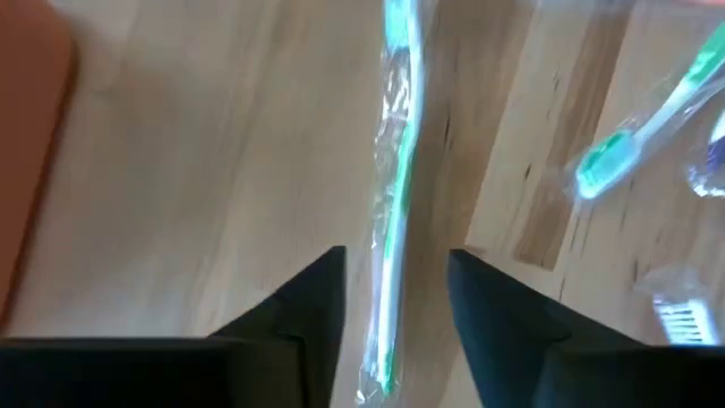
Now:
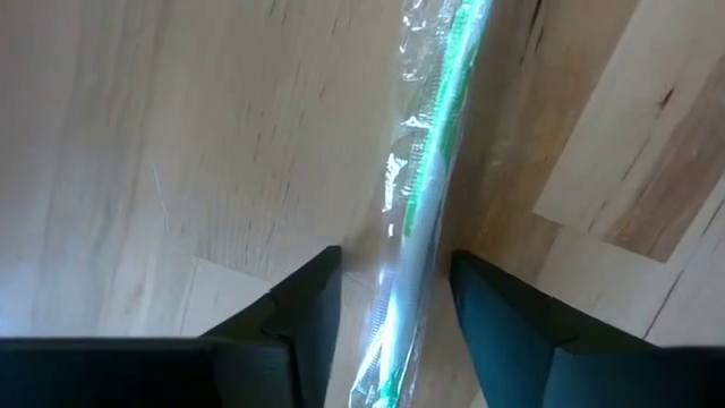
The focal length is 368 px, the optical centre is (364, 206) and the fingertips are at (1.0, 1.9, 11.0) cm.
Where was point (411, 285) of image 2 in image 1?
[393, 293]
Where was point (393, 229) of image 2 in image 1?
[378, 255]
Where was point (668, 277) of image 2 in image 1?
[556, 280]
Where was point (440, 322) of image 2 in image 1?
[414, 322]
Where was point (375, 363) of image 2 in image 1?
[375, 338]
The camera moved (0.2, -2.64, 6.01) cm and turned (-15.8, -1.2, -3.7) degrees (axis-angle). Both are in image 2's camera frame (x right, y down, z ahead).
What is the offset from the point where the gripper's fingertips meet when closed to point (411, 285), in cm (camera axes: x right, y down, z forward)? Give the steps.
Match in image 1: (393, 293)
Lens distortion: small
Corrected for the turn = (393, 293) rotated by (15.8, 1.2, 3.7) degrees = (398, 192)
Shift in y = 192 - 285 = -93 px
Pixels from centre = 192 - 206 = -14 px
Depth = (focal length * move down - pixels from centre * move ahead) / shift = (368 * (-2.64) - (-14) * 6.01) / (-93) = (-971.52 - (-84.14)) / (-93) = -887.38 / (-93) = 9.5 cm
Right of the camera = (x - centre x) * depth / focal length = (411 - 364) * 9.5 / 368 = 1.2 cm
Down from the camera = (y - centre y) * depth / focal length = (285 - 206) * 9.5 / 368 = 2.0 cm
From the fingertips = (right, down, depth) - fingertips = (1.2, 2.0, 9.5) - (1.0, 1.9, 11.0) = (0.2, 0.1, -1.5) cm
If I closed now, would that point be between the fingertips? yes
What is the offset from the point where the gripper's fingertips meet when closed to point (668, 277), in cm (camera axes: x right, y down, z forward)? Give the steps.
Match in image 1: (556, 280)
Lens distortion: small
Corrected for the turn = (556, 280) rotated by (15.8, 1.2, 3.7) degrees = (560, 190)
Shift in x = 560 - 668 = -108 px
Pixels from centre = 560 - 364 = 196 px
Depth = (focal length * move right - pixels from centre * move ahead) / shift = (368 * 0.2 - 196 * 6.01) / (-108) = (73.6 - 1177.96) / (-108) = -1104.36 / (-108) = 10.2 cm
Right of the camera = (x - centre x) * depth / focal length = (668 - 364) * 10.2 / 368 = 8.4 cm
Down from the camera = (y - centre y) * depth / focal length = (277 - 206) * 10.2 / 368 = 2.0 cm
From the fingertips = (right, down, depth) - fingertips = (8.4, 2.0, 10.2) - (1.0, 1.9, 11.0) = (7.4, 0.1, -0.8) cm
If I closed now, would that point be between the fingertips? no
